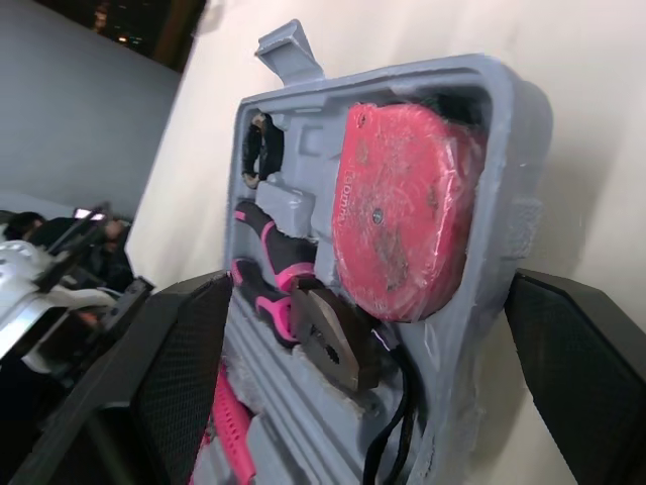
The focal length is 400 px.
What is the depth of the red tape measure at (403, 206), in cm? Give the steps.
Physical span ≈ 5.4 cm
Opposite edges: (384, 320), (421, 106)
Span in the image = sqrt((421 - 384)^2 + (320 - 106)^2) = 217 px
Depth = focal length * physical span / span in the image = 400 * 5.4 / 217 = 10.0 cm
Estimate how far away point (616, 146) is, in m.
0.10
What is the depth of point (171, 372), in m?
0.07
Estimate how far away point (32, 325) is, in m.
0.21
